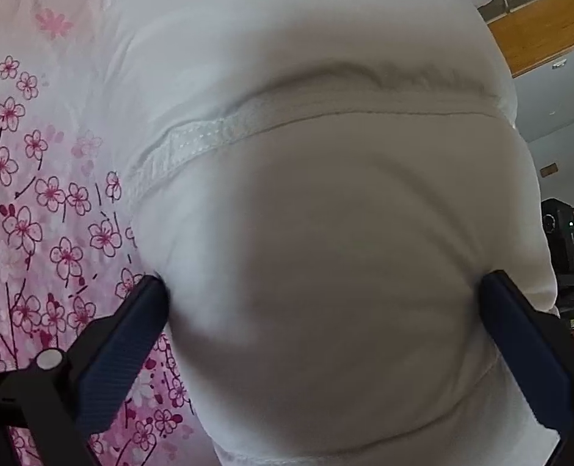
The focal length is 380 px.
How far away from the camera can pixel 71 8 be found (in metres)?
0.15

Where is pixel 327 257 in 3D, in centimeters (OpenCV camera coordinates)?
(1.0, 0.6, 9.5)

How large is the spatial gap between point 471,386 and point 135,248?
141 mm

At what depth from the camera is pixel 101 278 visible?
0.14 metres

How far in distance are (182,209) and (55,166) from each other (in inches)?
3.07

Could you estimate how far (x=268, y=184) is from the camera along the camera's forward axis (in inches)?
3.81

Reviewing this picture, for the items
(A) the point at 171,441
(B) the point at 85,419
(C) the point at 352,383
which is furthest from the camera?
(A) the point at 171,441

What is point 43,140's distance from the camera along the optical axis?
0.13m

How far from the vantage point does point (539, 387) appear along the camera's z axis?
68 millimetres

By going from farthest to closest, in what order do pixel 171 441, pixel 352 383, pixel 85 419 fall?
pixel 171 441 > pixel 352 383 > pixel 85 419

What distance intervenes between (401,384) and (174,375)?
0.10 meters

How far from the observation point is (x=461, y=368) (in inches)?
3.85

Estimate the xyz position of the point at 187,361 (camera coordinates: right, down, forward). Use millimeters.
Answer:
(-31, 40, 110)

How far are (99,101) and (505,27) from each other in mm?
1770

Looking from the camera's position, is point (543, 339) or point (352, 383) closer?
point (543, 339)

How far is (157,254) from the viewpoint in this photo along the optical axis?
0.365ft

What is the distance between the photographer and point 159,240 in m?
0.11

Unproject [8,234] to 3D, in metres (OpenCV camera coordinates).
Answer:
(-0.106, 0.005, 0.114)

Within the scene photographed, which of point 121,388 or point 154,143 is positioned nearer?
point 121,388

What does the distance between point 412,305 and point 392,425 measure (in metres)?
0.04

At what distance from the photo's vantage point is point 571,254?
247 millimetres

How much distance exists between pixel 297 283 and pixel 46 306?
0.325ft

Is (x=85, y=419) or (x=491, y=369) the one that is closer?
(x=85, y=419)
